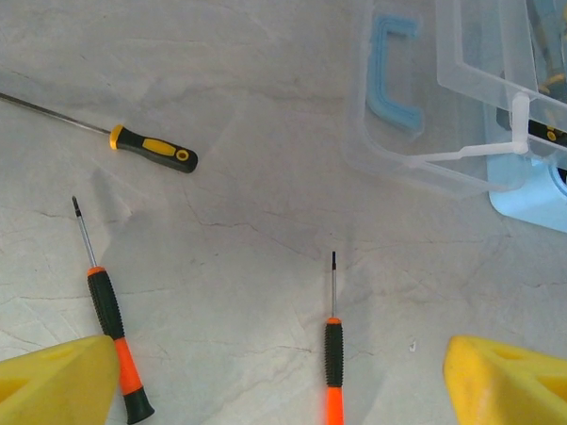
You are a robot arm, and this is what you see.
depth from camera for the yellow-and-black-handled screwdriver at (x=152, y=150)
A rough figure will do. 26 centimetres.
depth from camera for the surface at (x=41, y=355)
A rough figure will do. 8 centimetres.
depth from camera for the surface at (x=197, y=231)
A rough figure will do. 26 centimetres.
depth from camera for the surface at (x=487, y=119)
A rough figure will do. 39 centimetres.
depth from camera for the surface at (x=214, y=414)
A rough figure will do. 23 centimetres.
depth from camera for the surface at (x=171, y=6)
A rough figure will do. 31 centimetres.
